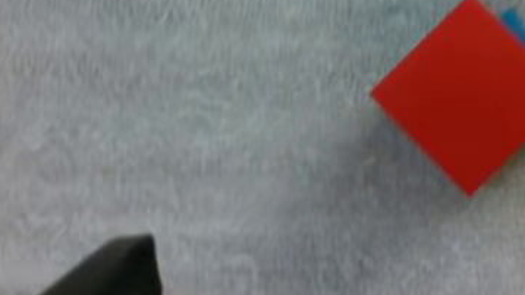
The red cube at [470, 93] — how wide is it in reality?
3.9 cm, roughly.
